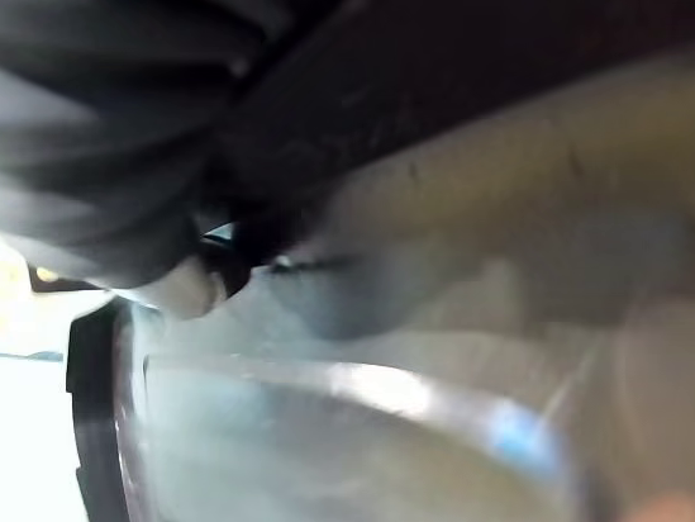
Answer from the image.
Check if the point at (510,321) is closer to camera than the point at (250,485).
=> yes
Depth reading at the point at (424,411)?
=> 9.8 cm
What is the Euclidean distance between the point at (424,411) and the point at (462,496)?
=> 2.7 cm
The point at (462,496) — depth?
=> 10.4 cm
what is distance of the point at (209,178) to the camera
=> 9.4 cm
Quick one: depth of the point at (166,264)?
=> 8.0 cm
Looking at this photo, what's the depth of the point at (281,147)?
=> 8.8 cm
